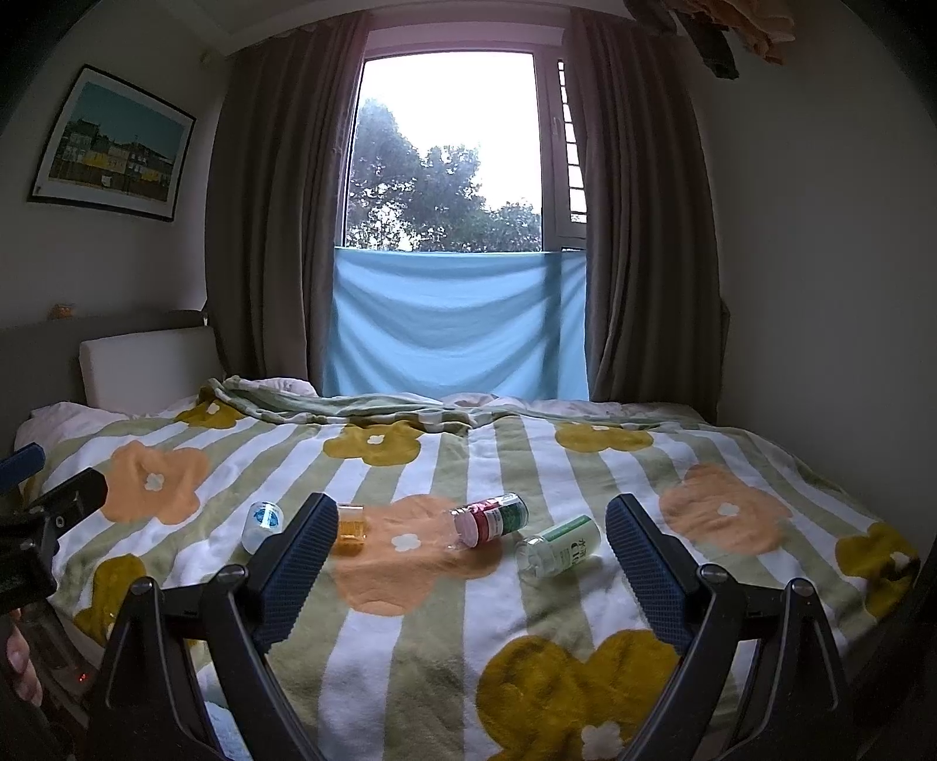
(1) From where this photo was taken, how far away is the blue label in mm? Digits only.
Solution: 379
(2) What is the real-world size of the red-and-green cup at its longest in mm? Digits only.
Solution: 104
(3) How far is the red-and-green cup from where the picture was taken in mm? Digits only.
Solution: 459
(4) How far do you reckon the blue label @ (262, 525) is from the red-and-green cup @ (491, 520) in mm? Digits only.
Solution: 300
